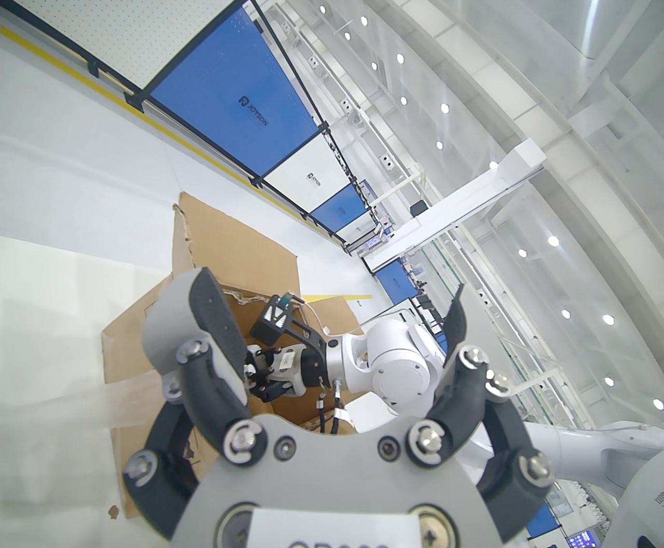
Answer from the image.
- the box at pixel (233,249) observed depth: 0.41 metres.
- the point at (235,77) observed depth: 1.93 metres.
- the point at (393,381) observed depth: 0.30 metres.
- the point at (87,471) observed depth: 0.25 metres.
